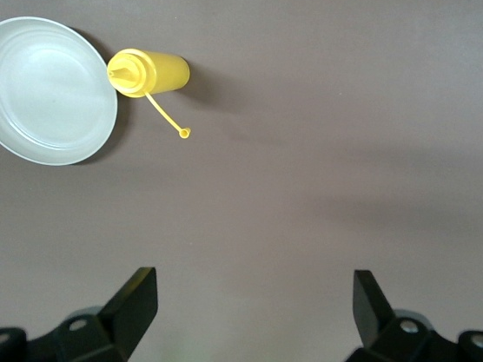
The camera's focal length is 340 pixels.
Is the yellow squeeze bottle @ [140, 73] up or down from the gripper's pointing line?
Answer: Up
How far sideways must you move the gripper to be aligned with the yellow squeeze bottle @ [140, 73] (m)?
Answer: Left 0.122 metres
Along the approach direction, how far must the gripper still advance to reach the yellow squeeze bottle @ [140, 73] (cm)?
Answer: 17.4 centimetres
